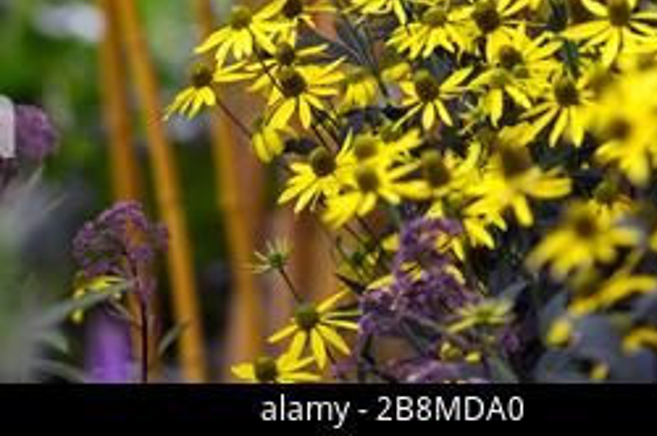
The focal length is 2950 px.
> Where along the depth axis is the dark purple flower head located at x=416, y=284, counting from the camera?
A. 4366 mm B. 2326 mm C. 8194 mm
B
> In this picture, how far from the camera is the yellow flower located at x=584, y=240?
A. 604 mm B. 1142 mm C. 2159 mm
C
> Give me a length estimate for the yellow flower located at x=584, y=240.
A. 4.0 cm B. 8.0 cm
B
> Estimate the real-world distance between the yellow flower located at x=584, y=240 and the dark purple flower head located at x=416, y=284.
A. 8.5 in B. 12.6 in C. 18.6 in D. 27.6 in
A
